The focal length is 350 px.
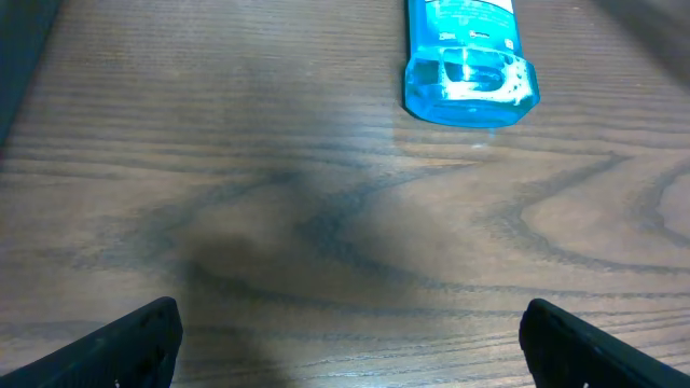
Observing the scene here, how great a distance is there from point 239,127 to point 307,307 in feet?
0.34

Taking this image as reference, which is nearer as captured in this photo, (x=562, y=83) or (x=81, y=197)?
(x=81, y=197)

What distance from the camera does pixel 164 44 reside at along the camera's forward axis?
20.5 cm

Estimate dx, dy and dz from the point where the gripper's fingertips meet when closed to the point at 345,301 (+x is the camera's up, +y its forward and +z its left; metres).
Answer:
(-0.019, 0.080, 0.000)

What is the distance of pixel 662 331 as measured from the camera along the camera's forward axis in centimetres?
19.4

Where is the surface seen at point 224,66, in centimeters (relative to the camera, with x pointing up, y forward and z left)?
(7.6, 20.6, 7.3)

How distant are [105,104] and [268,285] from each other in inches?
5.24

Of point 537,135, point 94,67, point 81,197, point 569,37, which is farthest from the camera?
point 569,37

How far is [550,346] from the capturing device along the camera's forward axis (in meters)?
0.08

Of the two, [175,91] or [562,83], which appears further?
[562,83]

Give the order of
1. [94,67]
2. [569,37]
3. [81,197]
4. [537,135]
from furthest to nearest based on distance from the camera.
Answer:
[569,37] → [537,135] → [94,67] → [81,197]

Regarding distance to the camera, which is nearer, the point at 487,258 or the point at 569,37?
the point at 487,258

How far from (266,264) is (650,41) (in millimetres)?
328

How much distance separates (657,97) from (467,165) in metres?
0.17

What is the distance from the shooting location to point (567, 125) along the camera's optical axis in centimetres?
23.0

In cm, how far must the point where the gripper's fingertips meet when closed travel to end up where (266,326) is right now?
8.5

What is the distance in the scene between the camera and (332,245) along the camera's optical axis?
7.19 inches

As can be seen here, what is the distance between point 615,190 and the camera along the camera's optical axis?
0.22 metres

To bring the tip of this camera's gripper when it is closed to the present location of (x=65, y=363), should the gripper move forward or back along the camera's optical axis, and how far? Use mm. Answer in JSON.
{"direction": "back", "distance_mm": 34}

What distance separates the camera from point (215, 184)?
183 millimetres

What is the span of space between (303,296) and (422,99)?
0.12 m

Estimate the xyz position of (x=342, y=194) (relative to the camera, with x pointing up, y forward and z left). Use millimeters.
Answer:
(0, 192, 3)

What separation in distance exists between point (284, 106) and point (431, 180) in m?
0.10

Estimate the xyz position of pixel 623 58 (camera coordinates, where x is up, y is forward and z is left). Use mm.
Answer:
(101, 258, -206)

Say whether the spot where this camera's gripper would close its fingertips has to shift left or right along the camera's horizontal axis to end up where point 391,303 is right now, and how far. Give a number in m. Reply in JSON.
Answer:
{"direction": "right", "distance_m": 0.024}

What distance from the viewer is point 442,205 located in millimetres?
199

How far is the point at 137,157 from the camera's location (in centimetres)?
18.1
